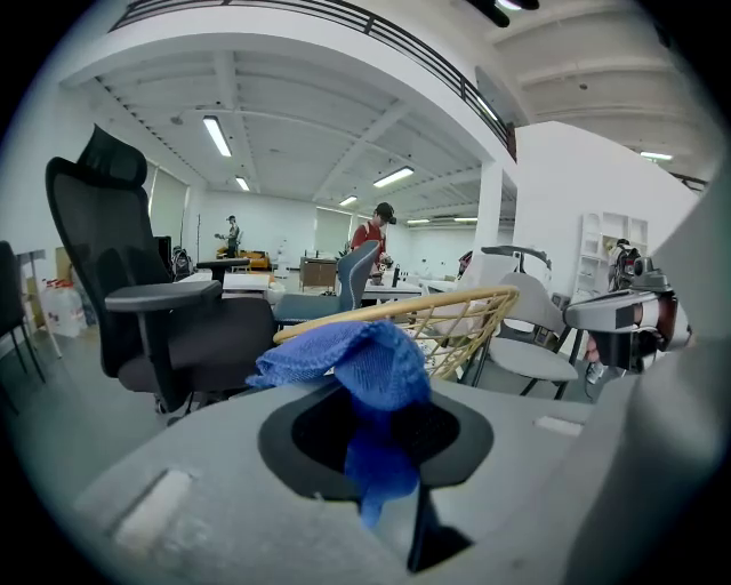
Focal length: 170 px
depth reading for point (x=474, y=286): 1.2 m
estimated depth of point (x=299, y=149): 2.6 m
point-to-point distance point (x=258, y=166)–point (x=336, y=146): 2.2 m
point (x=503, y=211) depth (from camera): 3.7 m
